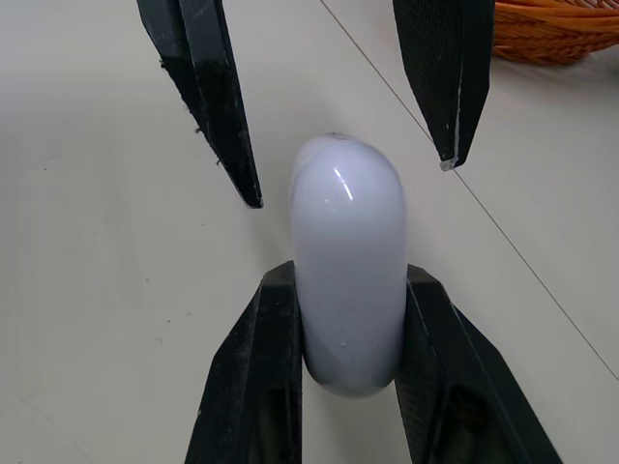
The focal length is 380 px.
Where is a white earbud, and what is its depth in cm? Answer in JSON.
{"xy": [346, 202], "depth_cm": 6.3}
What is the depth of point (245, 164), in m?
0.075
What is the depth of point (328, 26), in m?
0.368
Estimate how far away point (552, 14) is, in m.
0.292
